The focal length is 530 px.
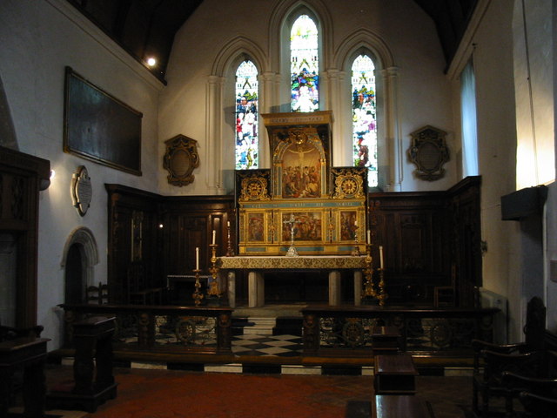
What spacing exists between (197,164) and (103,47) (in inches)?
160

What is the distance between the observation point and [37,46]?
29.1 ft

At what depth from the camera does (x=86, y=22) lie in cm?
1040

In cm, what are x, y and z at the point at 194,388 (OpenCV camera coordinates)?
(-106, 226, 671)

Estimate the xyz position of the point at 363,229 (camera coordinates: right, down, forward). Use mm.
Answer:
(2021, 487, 12695)

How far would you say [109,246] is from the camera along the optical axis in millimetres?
11109

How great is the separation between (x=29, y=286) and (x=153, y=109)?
7.36 m

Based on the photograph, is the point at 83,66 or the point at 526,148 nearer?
the point at 526,148

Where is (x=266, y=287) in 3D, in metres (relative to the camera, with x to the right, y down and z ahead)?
(-0.29, 1.97, 13.34)

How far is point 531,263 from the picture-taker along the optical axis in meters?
7.27

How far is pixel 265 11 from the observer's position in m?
14.5

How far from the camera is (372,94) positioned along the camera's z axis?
14367 mm

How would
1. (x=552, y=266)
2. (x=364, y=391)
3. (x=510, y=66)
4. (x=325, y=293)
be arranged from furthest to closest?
(x=325, y=293)
(x=510, y=66)
(x=364, y=391)
(x=552, y=266)

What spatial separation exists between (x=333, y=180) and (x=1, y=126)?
751 centimetres

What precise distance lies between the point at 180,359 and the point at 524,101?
5832 mm

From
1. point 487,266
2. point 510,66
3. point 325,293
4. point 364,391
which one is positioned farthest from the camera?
point 325,293

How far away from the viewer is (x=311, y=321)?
7.86 metres

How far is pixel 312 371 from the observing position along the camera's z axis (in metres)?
7.48

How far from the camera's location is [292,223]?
490 inches

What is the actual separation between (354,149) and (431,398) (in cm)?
885

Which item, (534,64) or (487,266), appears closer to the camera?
(534,64)

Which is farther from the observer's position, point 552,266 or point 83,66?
point 83,66

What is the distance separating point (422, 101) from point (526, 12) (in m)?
7.38
